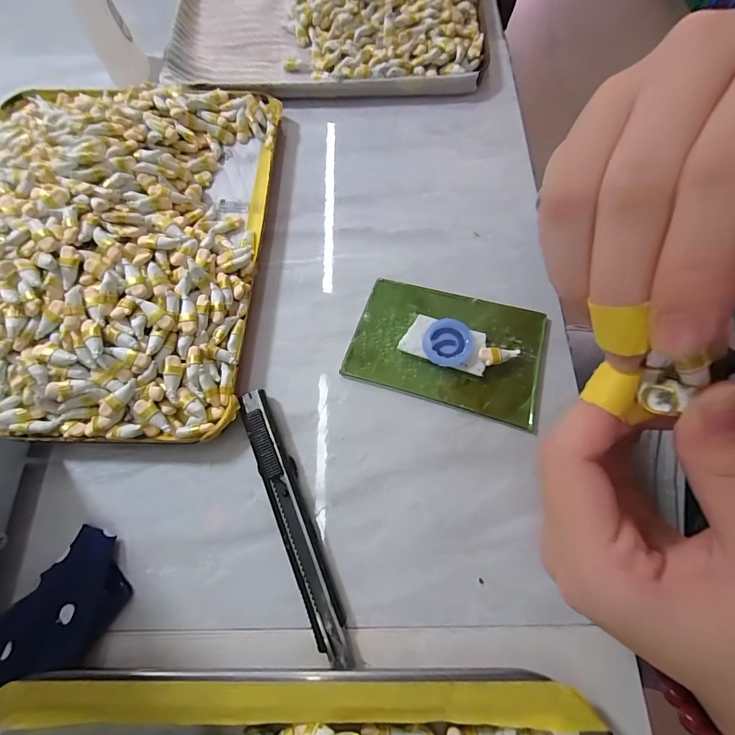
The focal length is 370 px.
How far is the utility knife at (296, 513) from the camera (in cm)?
18.0
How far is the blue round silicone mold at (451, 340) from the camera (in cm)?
20.4
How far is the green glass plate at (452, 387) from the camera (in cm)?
20.6
